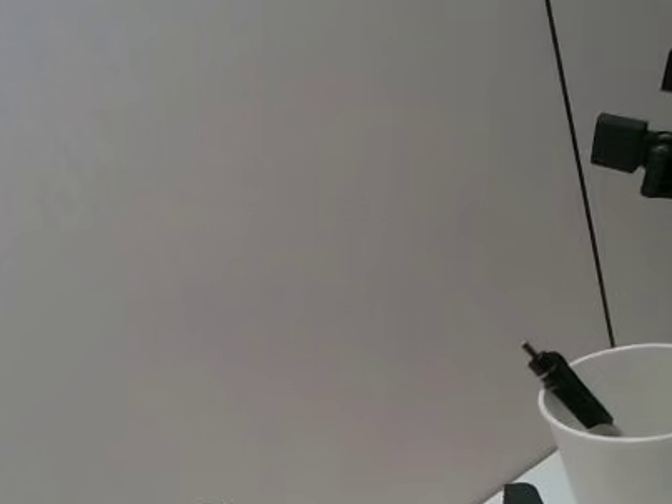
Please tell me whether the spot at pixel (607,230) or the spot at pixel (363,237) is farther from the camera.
The spot at pixel (607,230)
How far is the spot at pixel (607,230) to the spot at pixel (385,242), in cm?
Roughly 19.3 centimetres
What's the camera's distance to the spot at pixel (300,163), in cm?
Roughly 35.0 centimetres
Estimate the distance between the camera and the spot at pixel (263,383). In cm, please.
Roughly 34.2 centimetres
